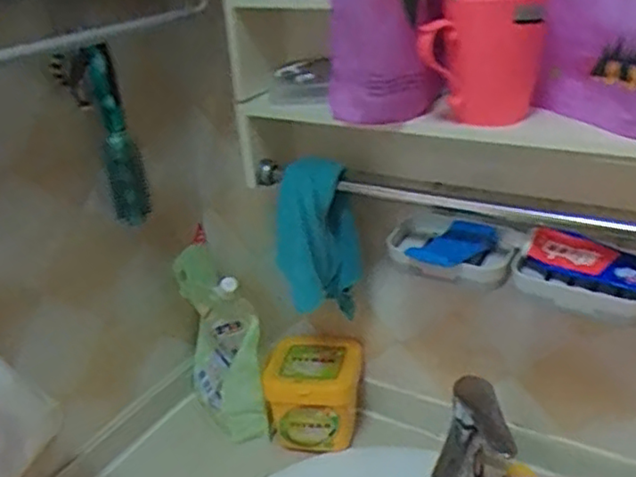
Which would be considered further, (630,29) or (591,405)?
(591,405)

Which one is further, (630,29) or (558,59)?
(558,59)

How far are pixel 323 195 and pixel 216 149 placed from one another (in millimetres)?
270

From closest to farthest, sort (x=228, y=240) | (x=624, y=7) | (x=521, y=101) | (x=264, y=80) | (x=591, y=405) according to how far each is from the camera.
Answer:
(x=624, y=7), (x=521, y=101), (x=264, y=80), (x=591, y=405), (x=228, y=240)

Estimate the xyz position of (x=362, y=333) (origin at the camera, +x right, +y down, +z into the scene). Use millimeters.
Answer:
(61, 129, 885)

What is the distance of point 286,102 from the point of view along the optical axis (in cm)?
68.4

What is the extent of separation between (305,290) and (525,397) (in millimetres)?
296

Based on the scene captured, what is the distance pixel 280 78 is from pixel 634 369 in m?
0.501

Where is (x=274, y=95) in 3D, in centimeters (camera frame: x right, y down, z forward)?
(-4.4, -14.7, 66.9)

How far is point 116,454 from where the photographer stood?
0.871m

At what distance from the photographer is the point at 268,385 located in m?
0.823

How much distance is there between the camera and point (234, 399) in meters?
0.849

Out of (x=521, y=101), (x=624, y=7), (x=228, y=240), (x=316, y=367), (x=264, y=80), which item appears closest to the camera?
(x=624, y=7)

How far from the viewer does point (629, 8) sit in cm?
51.2

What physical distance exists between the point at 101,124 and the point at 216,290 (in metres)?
0.229

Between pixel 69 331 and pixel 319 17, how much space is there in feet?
1.562

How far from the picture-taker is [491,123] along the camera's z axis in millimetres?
576

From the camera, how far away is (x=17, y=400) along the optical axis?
2.018 ft

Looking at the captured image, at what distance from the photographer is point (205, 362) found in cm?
93.8

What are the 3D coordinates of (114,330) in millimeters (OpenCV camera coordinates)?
(-265, 120, 849)

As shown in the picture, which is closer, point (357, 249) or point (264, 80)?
point (264, 80)

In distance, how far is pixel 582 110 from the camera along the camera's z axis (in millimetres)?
582

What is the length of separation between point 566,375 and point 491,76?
392 mm
